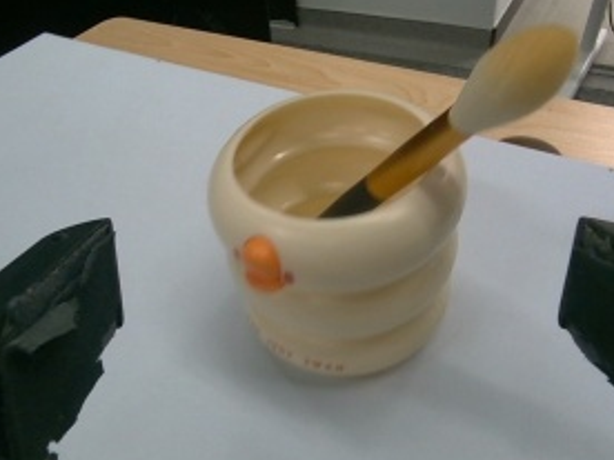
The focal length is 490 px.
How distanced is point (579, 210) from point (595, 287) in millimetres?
228

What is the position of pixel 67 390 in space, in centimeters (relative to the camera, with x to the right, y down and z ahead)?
(-3.6, 2.4, 7.2)

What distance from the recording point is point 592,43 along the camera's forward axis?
1455mm

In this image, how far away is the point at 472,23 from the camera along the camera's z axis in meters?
1.595

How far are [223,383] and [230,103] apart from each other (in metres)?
0.251

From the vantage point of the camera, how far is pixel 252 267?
16.7 cm

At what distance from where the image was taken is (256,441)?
0.214m

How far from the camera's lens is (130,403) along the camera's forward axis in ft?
0.763

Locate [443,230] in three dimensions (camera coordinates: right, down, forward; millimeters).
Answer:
(48, 0, 173)

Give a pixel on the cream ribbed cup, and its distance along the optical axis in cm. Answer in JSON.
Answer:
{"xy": [337, 270], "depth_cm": 16.3}

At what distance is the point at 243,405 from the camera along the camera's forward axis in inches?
8.87

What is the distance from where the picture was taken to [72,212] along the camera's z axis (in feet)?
1.096

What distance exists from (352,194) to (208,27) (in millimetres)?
1466

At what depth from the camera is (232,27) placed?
4.673ft

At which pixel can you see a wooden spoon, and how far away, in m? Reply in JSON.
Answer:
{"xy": [452, 123], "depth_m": 0.141}

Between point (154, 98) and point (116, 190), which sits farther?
point (154, 98)

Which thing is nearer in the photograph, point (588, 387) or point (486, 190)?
point (588, 387)

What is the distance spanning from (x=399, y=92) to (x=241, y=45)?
200mm

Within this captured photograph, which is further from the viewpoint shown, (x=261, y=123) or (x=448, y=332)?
(x=448, y=332)
